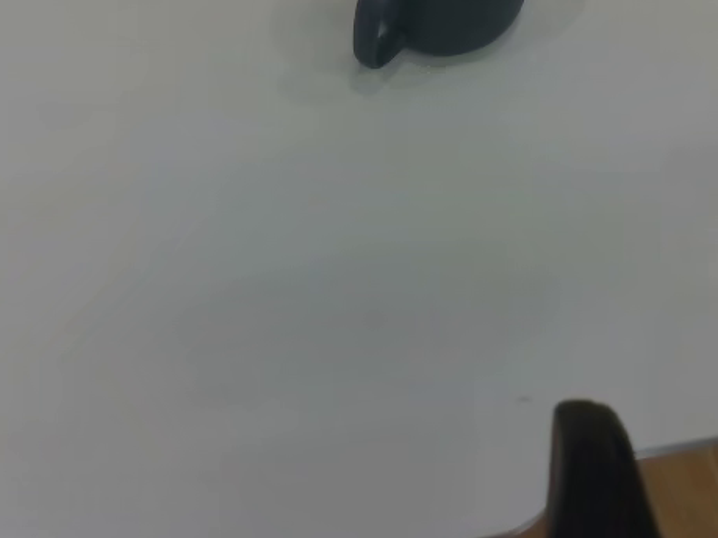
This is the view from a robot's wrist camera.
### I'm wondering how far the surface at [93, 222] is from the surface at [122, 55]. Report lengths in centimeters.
11.2 centimeters

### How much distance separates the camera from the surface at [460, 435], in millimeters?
473 millimeters

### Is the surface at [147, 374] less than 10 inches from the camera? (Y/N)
N

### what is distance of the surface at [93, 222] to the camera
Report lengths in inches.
21.2 inches

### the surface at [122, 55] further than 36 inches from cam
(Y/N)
N

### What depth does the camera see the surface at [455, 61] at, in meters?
0.564 meters

